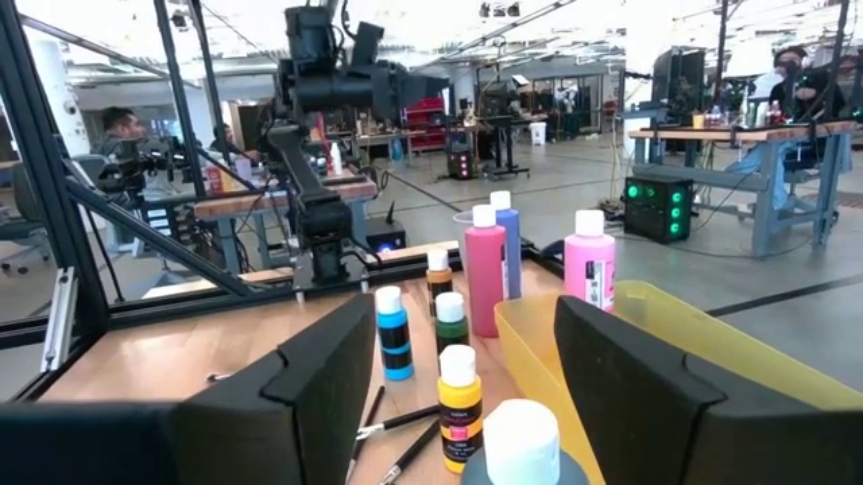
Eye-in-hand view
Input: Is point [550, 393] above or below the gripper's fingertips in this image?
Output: below
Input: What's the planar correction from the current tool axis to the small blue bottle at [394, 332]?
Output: left by 1.9 inches, then down by 7.8 inches
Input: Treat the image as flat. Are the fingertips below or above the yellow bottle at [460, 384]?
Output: above
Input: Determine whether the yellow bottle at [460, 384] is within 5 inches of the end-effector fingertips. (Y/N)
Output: N
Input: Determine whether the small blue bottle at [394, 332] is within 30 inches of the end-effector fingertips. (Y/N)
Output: Y
